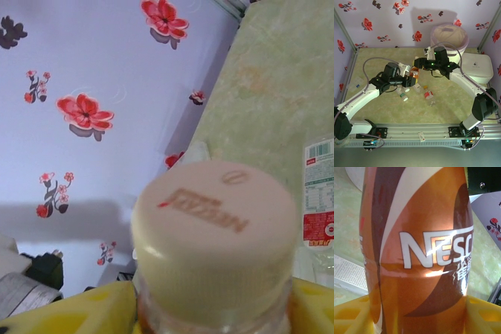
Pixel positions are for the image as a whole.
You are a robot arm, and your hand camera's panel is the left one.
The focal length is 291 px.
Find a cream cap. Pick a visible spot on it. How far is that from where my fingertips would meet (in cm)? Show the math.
Where the fingertips would meet: at (204, 292), depth ≈ 9.3 cm
Cream cap: at (215, 231), depth ≈ 5.7 cm
Ahead = object depth - fingertip depth = 5.7 - 9.3 = -3.6 cm
Right of the fingertips ≈ 0.2 cm
Down from the fingertips ≈ -2.6 cm
Total distance = √(ahead² + right² + down²) = √((-3.6)² + 0.2² + (-2.6)²) = 4.4 cm
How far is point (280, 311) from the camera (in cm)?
6.7
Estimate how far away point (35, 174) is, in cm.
60.7
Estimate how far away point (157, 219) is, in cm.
6.0
